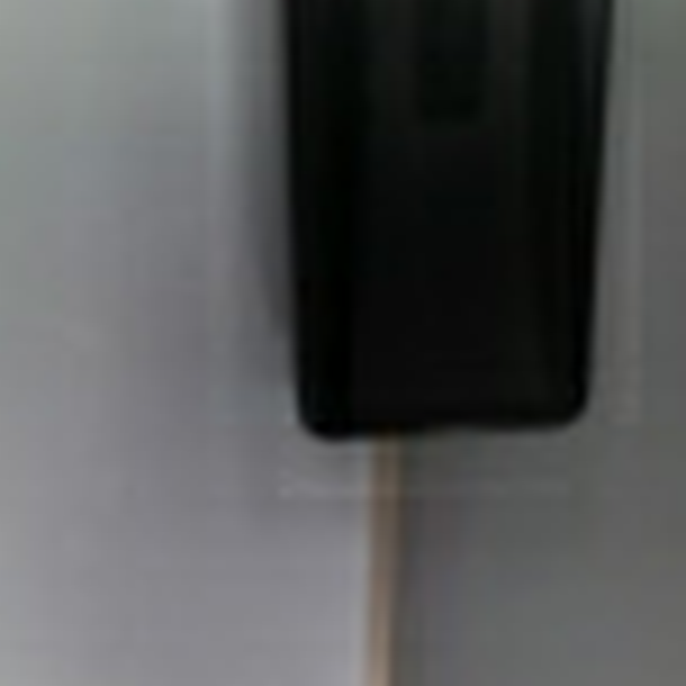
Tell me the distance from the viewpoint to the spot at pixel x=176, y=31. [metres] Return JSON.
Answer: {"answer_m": 0.240}
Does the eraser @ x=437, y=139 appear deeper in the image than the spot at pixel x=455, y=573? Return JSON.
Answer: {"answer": false}
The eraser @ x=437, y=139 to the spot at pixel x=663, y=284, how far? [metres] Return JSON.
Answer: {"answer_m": 0.074}
